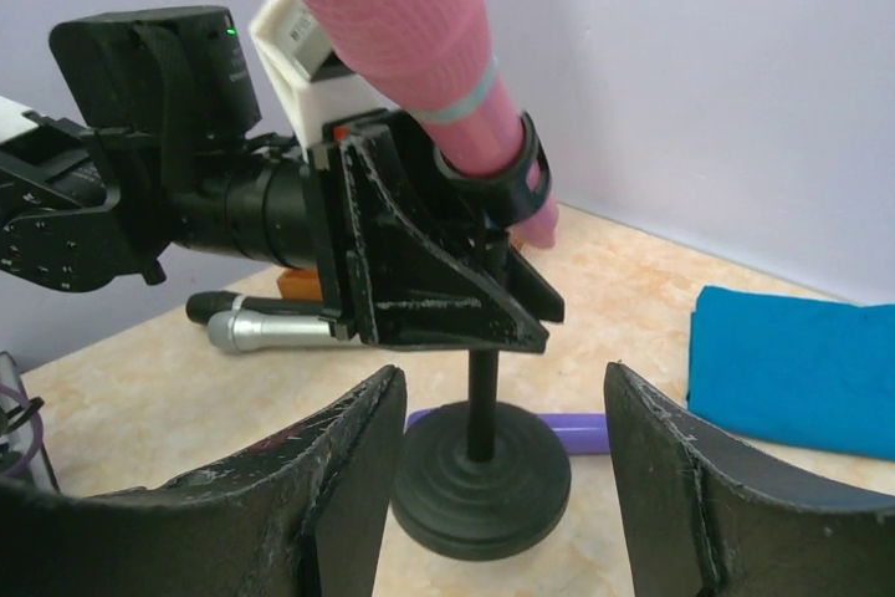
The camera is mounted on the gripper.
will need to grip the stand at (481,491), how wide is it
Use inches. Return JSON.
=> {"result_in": 4.2}
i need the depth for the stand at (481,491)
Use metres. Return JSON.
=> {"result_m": 0.304}
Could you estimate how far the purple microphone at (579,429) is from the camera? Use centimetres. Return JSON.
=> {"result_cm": 44.7}
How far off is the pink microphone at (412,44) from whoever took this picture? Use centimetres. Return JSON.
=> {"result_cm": 13.3}
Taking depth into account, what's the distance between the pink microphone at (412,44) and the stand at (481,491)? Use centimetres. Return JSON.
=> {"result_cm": 24.2}
